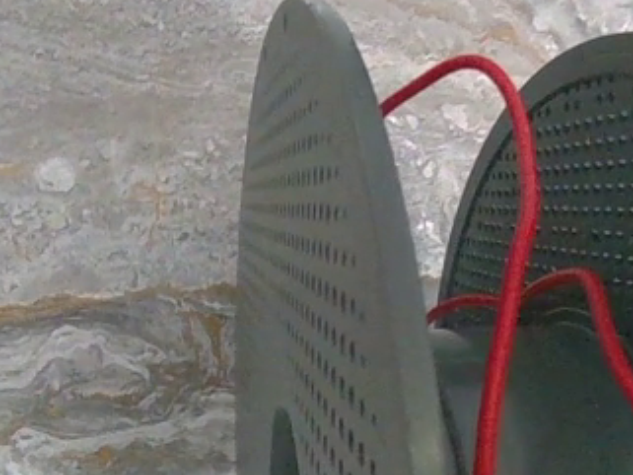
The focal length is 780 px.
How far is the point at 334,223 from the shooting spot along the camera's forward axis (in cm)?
9.0

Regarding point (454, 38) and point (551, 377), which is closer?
point (551, 377)

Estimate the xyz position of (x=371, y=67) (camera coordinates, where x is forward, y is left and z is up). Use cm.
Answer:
(25.6, -1.9, 5.5)

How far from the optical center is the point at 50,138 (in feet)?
0.788

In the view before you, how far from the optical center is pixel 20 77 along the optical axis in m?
0.239

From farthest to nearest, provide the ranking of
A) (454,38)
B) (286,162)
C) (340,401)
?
(454,38)
(286,162)
(340,401)

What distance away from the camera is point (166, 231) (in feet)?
0.804

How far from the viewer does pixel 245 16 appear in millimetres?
250

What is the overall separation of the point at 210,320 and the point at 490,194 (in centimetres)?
10.0

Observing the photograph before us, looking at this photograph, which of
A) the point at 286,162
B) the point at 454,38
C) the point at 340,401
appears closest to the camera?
the point at 340,401

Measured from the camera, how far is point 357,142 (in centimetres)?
7.9

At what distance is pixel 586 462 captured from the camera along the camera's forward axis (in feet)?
0.407

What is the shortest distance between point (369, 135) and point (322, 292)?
0.025m

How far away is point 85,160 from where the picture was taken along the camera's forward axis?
242 mm

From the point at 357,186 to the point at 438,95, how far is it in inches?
7.47

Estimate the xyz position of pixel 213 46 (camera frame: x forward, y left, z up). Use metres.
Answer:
(0.248, 0.030, 0.059)

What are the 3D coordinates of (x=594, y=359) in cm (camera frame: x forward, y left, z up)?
(13.9, -5.2, -2.3)

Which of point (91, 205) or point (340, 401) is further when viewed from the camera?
point (91, 205)

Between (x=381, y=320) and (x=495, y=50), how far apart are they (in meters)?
0.213

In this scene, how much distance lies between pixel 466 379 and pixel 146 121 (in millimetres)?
150

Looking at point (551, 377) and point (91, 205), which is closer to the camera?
point (551, 377)

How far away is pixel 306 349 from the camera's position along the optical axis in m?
0.108

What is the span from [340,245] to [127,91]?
0.566 ft
